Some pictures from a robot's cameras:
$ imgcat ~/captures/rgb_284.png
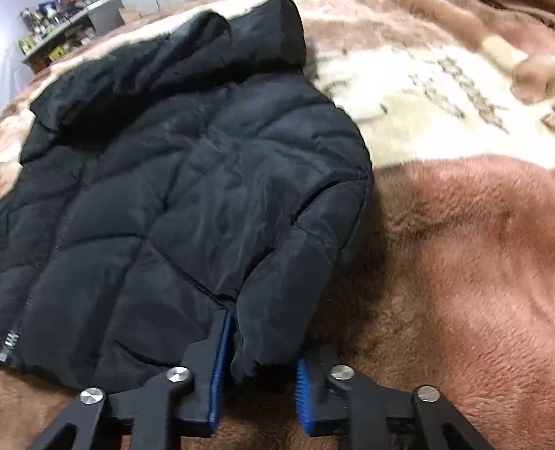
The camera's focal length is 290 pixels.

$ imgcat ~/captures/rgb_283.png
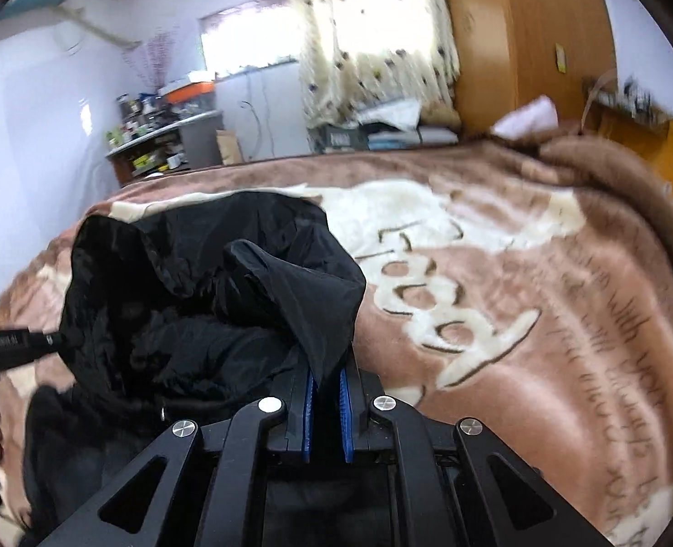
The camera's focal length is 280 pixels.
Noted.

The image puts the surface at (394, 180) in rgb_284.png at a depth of 7.1 in.
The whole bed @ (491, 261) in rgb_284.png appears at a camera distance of 5.5 in.
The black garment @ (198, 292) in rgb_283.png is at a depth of 10.0 in.
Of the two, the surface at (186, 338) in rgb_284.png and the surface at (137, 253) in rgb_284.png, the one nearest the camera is the surface at (186, 338) in rgb_284.png.
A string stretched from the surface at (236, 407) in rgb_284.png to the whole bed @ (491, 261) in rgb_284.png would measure 6.6 in.
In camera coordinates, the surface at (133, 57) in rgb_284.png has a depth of 10.8 in.
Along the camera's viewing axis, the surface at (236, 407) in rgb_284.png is 4.6 in out.
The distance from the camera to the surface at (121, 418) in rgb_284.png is 2.2 in.
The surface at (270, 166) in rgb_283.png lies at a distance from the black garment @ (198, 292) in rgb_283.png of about 27.2 in.
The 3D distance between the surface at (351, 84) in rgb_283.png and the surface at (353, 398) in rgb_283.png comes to 63.3 in.
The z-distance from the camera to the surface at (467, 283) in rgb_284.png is 5.4 in.
